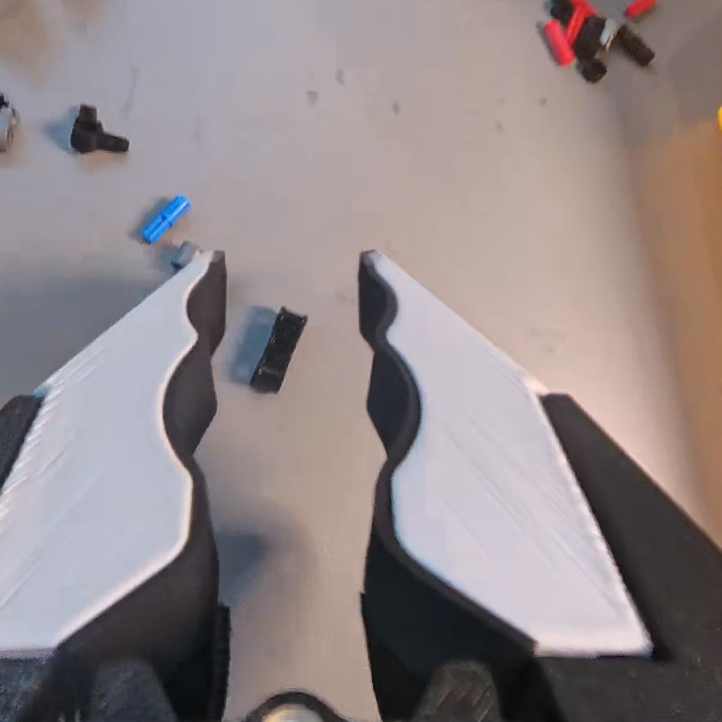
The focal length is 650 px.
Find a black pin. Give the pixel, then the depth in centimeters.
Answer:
[96,133], 16.8 centimeters

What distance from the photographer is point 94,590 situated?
0.066 m

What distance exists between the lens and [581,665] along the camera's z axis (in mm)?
66

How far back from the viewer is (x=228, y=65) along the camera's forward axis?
0.634 ft

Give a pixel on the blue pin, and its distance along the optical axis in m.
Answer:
(165, 219), 0.171 m

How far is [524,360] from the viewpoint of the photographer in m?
0.198

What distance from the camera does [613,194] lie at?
8.74 inches

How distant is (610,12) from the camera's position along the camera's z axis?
0.242 metres
